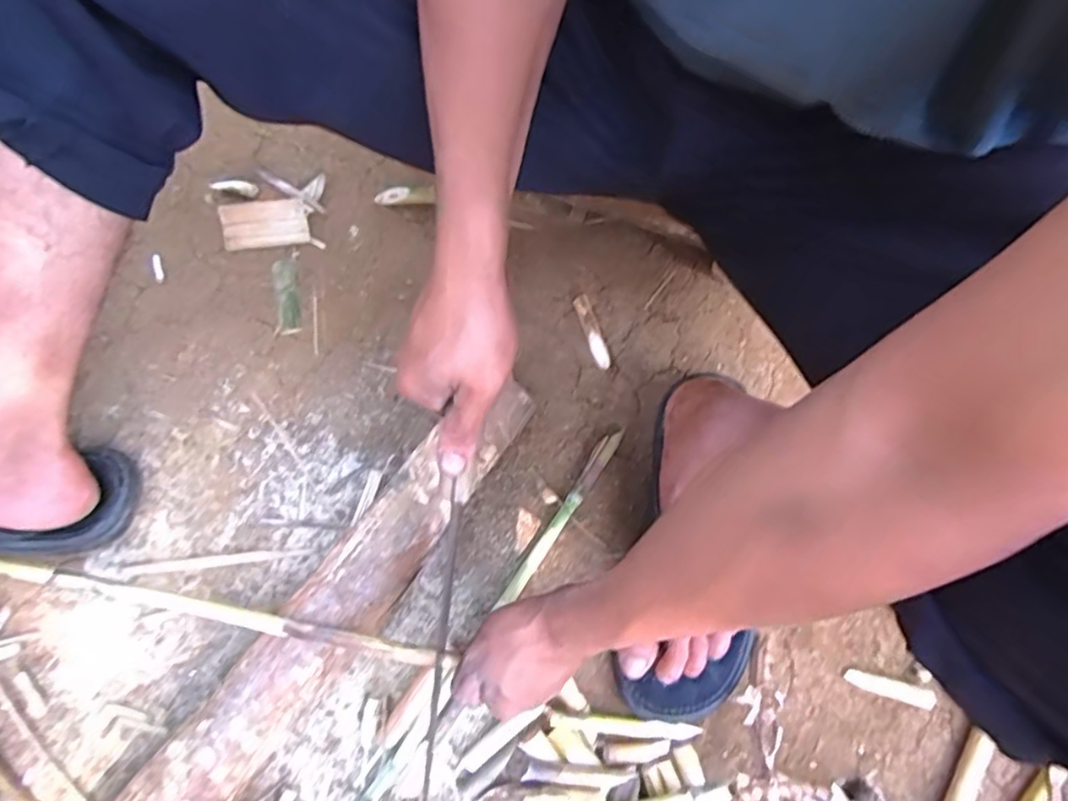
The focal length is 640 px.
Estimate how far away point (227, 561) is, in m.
0.53
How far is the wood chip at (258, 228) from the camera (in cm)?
64.2
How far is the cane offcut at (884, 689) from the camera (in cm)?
52.6
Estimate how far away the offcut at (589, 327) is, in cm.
60.9
